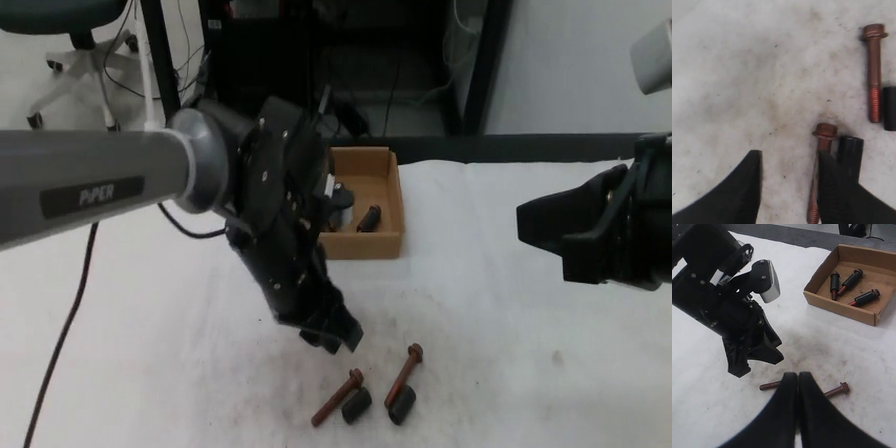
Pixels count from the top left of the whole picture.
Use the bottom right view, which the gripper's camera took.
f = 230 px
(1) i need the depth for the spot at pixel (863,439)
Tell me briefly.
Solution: Close to 2.5 inches.
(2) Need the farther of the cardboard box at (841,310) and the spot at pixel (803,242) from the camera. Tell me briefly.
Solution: The farther one is the spot at pixel (803,242).
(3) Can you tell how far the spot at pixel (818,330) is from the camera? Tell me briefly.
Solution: 17.7 inches.
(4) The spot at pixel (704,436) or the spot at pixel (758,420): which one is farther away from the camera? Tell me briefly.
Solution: I think the spot at pixel (704,436).
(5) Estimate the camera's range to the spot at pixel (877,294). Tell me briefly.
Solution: About 17.0 inches from the camera.
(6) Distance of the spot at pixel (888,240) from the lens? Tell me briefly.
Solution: It's roughly 60.5 inches from the lens.
